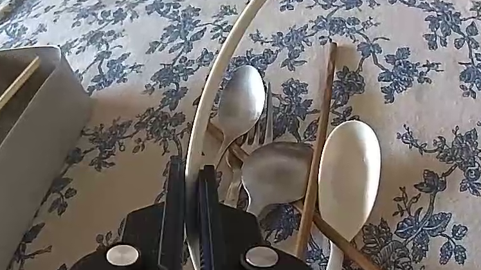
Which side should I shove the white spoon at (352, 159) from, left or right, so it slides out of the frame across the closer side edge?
left
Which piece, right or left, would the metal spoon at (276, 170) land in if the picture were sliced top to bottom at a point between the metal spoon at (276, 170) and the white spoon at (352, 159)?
left
